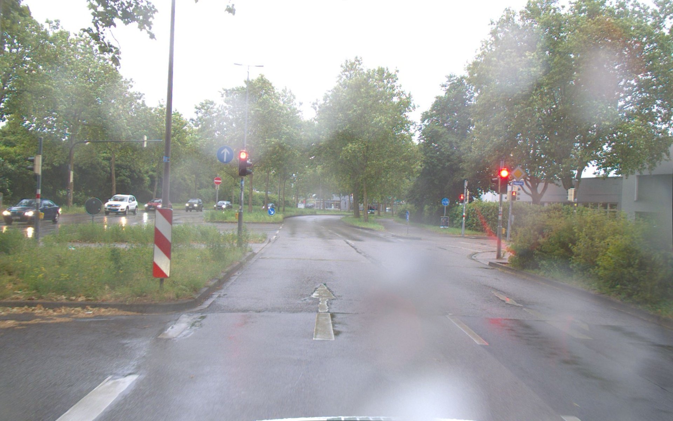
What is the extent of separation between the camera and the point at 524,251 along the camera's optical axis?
15893 mm

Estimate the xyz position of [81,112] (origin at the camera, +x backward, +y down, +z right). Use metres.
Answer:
(-47.10, -7.52, -21.64)

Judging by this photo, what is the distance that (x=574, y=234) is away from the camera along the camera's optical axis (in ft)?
45.7

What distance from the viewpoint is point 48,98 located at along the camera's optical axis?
3479 cm

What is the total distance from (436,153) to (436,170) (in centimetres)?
632

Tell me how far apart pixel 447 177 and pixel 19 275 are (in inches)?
1926

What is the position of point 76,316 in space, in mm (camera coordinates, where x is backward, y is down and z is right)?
(-7708, 1414, -3615)

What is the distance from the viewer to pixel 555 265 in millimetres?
14224

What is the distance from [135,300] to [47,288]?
1425 mm

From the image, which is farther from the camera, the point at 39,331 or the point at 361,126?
the point at 361,126

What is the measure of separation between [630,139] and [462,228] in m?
13.8

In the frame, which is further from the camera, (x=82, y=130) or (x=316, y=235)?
(x=82, y=130)

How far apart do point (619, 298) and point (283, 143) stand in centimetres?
4524

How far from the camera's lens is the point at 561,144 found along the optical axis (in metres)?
43.6

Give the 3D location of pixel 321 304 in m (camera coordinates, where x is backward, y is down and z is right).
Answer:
(-8.75, 1.43, -0.32)

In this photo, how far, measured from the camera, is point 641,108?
140 feet

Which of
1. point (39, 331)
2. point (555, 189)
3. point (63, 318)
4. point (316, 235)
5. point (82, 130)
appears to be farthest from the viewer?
point (555, 189)

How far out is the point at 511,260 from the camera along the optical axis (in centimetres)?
1642

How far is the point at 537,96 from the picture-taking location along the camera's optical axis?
153 ft

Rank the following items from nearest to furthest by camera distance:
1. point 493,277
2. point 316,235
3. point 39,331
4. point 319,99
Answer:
point 39,331
point 493,277
point 316,235
point 319,99

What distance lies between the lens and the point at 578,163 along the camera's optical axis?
41942 mm

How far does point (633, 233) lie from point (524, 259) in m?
4.95

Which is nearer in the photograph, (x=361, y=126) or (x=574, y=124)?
(x=574, y=124)
